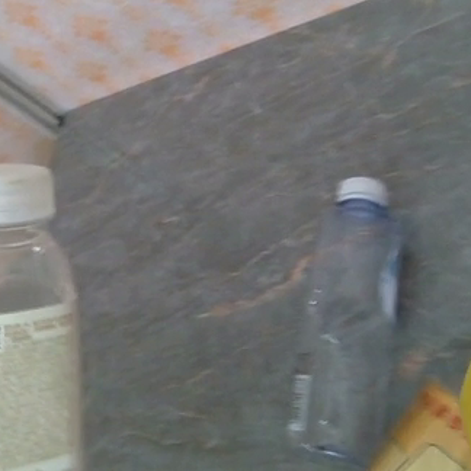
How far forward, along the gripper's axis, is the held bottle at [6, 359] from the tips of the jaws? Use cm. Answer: 7.7 centimetres.
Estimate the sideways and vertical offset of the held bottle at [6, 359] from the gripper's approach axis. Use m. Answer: 0.060 metres left, 0.073 metres down.
